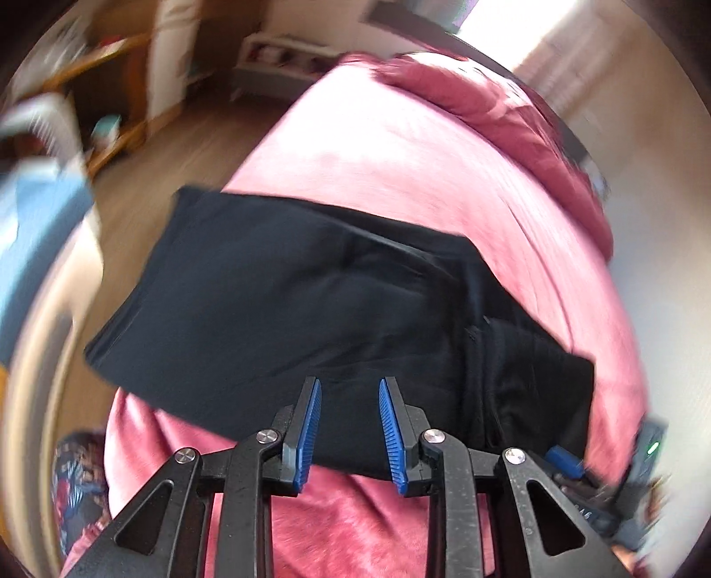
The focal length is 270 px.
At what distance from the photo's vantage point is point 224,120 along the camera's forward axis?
3.337 feet

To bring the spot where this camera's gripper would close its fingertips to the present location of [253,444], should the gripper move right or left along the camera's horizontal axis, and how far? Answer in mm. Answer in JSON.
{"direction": "left", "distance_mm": 28}

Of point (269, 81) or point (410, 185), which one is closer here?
point (410, 185)

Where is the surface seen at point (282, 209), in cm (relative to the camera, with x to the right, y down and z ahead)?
(-6.8, -10.1, 25.9)

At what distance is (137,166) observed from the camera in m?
0.722

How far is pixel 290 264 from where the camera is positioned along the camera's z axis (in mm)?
236

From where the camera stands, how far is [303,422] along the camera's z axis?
0.087 m

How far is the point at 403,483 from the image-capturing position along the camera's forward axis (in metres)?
0.066

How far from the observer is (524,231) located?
51.9cm

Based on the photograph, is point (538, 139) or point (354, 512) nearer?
point (354, 512)

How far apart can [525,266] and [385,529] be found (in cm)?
48.8

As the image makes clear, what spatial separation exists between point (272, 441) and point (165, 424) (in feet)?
0.407

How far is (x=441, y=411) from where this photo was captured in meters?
0.229

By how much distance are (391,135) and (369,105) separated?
16.9 centimetres

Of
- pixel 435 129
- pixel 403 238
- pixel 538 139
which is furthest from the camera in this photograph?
pixel 538 139

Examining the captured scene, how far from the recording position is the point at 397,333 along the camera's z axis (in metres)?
0.253

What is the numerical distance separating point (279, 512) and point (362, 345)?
14.9 cm

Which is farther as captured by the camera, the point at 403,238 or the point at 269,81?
the point at 269,81

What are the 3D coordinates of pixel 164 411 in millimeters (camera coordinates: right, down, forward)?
(-123, 68, 143)

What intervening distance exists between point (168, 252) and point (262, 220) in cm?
9.4

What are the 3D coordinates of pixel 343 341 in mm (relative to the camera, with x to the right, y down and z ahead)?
(-5, 26, 225)

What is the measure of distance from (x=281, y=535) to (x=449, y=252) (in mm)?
332

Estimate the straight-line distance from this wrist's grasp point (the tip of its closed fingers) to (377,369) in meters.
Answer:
0.098

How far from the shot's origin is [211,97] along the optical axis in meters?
1.084

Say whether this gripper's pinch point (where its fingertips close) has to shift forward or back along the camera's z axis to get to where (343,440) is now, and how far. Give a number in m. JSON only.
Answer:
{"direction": "forward", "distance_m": 0.050}

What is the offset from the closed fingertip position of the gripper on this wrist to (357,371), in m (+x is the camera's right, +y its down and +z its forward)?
(0.007, 0.014, 0.085)

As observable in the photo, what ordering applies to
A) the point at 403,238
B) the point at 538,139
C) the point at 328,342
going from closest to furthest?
the point at 328,342 → the point at 403,238 → the point at 538,139
